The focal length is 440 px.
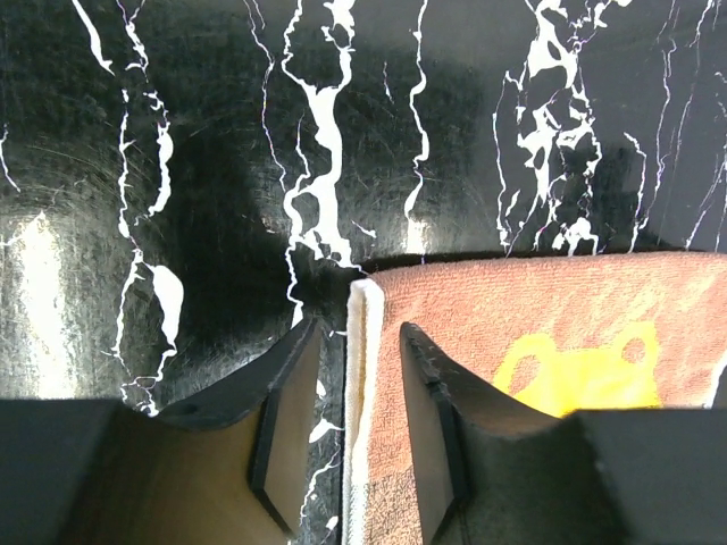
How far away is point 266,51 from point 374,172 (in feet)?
0.17

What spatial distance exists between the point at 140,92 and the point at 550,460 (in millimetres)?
138

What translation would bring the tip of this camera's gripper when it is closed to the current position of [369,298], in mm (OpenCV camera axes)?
(4, -11, 13)

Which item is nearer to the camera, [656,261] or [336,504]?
[336,504]

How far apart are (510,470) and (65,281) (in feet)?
0.44

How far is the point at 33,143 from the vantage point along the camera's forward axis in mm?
119

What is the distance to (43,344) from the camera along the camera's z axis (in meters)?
0.13

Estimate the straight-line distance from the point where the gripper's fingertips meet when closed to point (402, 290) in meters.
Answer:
0.03

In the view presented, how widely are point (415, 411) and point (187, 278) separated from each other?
85 millimetres

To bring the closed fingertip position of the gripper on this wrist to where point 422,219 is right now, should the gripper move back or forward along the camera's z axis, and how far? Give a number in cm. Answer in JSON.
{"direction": "forward", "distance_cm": 2.5}

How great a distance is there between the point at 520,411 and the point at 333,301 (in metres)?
0.10

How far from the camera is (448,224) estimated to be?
0.18 meters

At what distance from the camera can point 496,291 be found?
188 millimetres

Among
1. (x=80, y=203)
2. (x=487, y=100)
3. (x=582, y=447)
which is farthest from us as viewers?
(x=487, y=100)

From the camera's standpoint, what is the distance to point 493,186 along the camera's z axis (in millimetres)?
185

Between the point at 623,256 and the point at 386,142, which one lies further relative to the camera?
the point at 623,256

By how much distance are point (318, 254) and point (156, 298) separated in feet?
0.18

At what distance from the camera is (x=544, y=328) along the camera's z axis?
205mm

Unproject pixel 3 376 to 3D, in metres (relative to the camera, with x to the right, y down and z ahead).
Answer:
(-0.106, 0.029, 0.129)

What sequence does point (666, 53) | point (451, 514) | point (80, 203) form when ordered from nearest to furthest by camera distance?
point (451, 514) < point (80, 203) < point (666, 53)

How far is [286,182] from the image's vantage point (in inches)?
5.88

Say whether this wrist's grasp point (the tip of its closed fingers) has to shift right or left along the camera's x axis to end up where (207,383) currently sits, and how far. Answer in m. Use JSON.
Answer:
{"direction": "left", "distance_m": 0.053}

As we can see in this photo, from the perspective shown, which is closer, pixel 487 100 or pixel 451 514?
pixel 451 514

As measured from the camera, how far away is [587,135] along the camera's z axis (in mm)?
200

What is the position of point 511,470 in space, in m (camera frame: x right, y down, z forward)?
(0.016, 0.021, 0.047)

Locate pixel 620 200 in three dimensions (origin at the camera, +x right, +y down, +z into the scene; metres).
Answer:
(0.128, -0.038, 0.219)

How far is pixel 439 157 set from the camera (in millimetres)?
171
